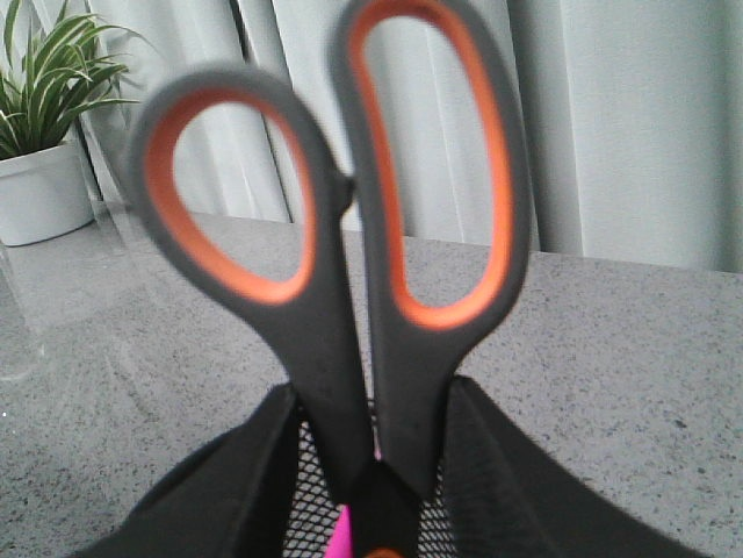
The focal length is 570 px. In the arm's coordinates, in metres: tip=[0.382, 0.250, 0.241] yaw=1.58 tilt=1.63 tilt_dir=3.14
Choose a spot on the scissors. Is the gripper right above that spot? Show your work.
Scissors: pixel (383, 479)
Spot straight below the gripper: (379, 421)
Gap right in the picture: about -0.001 m
Gap up in the picture: about -0.008 m
Picture right, in the arm's axes = (cos(yaw), sin(yaw)) = (cos(1.58), sin(1.58)) = (-0.009, 1.000)
Picture up, in the arm's axes = (-sin(yaw), cos(yaw)) = (-1.000, -0.009)
Move = gap right * picture right + gap up * picture up = -0.001 * (-0.009, 1.000) + (-0.008) * (-1.000, -0.009) = (0.008, -0.001) m
Goal = tip + move = (0.382, 0.250) + (0.008, -0.001) = (0.390, 0.249) m
Length of the move = sqrt(0.008^2 + (-0.001)^2) = 0.008 m
Lined up (within 0.02 m)? 0.008 < 0.02, so yes
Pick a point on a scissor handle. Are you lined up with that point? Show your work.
Scissor handle: pixel (422, 342)
Spot straight below the gripper: (379, 421)
Gap right in the picture: about 0.012 m
Gap up in the picture: about -0.009 m (measured parallel to the ground, though from here the point appears above the landing spot)
Picture right, in the arm's axes = (cos(yaw), sin(yaw)) = (cos(1.58), sin(1.58)) = (-0.009, 1.000)
Picture up, in the arm's axes = (-sin(yaw), cos(yaw)) = (-1.000, -0.009)
Move = gap right * picture right + gap up * picture up = 0.012 * (-0.009, 1.000) + (-0.009) * (-1.000, -0.009) = (0.009, 0.012) m
Goal = tip + move = (0.382, 0.250) + (0.009, 0.012) = (0.391, 0.262) m
Length of the move = sqrt(0.009^2 + 0.012^2) = 0.015 m
Lined up (within 0.02 m)? 0.015 < 0.02, so yes
